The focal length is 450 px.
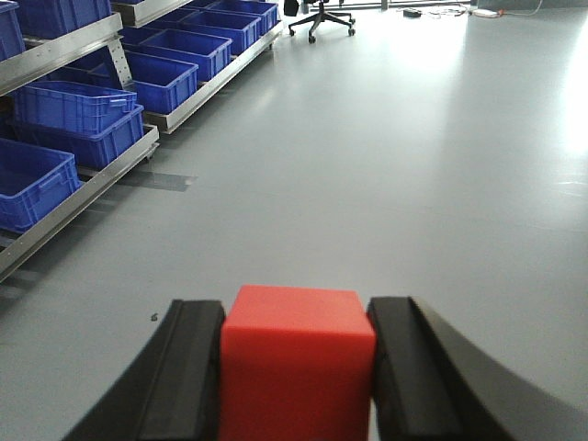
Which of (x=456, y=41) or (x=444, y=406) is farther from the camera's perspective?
(x=456, y=41)

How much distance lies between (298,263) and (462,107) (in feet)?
4.71

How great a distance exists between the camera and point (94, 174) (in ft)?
6.32

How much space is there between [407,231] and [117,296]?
108.3cm

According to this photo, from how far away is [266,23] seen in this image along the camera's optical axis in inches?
135.37

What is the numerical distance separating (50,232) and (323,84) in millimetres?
1971

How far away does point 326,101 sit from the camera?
2802 mm

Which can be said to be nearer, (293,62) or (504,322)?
(504,322)

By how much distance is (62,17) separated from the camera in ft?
5.58

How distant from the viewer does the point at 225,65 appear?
9.485 ft

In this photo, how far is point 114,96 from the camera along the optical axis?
76.25 inches

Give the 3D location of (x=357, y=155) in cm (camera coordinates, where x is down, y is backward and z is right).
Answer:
(-24.4, -220.6, 33.2)

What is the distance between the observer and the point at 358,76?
3075mm

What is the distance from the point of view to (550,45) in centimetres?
304.4

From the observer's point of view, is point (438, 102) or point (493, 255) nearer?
point (493, 255)

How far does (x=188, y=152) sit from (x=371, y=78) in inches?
52.52

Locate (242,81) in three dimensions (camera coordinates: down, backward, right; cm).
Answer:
(-90.8, -331.2, -34.7)

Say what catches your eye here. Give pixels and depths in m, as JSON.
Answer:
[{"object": "red cube", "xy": [296, 368], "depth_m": 0.100}]
